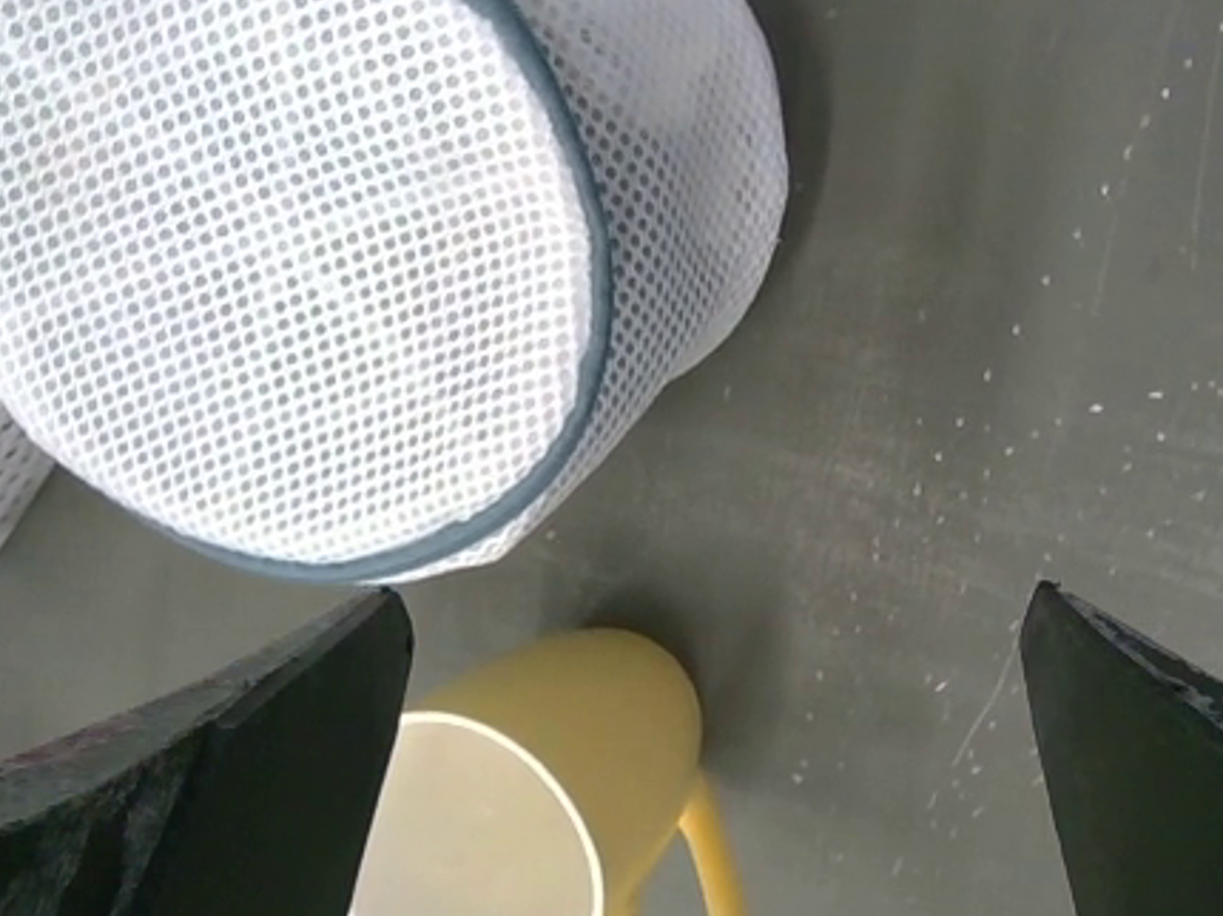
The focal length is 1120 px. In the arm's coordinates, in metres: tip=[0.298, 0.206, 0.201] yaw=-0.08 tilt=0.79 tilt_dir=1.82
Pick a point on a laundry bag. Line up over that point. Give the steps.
Laundry bag: pixel (339, 140)
Where the gripper would land: (922, 451)
Offset right in the picture ≈ -0.100 m
Offset up in the picture ≈ 0.074 m
Picture right, in the arm's axes = (cos(yaw), sin(yaw)) = (cos(-0.08), sin(-0.08)) = (0.997, -0.080)
Picture up, in the arm's axes = (-sin(yaw), cos(yaw)) = (0.080, 0.997)
Move = offset right · picture right + offset up · picture up = -0.100 · (0.997, -0.080) + 0.074 · (0.080, 0.997) = (-0.094, 0.082) m
Target = tip + move = (0.298, 0.206) + (-0.094, 0.082) = (0.204, 0.288) m
Distance to move = √((-0.094)² + 0.082²) = 0.125 m
Already lined up (within 0.02 m)? 0.125 ≥ 0.02, so no
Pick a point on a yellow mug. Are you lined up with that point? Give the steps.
Yellow mug: pixel (544, 780)
Where the gripper would land: (922, 451)
Offset right in the picture ≈ -0.085 m
Offset up in the picture ≈ -0.081 m
Picture right, in the arm's axes = (cos(yaw), sin(yaw)) = (cos(-0.08), sin(-0.08)) = (0.997, -0.080)
Picture up, in the arm's axes = (-sin(yaw), cos(yaw)) = (0.080, 0.997)
Move = offset right · picture right + offset up · picture up = -0.085 · (0.997, -0.080) + (-0.081) · (0.080, 0.997) = (-0.091, -0.074) m
Target = tip + move = (0.298, 0.206) + (-0.091, -0.074) = (0.207, 0.132) m
Distance to move = √((-0.091)² + (-0.074)²) = 0.117 m
Lined up (within 0.02 m)? 0.117 ≥ 0.02, so no
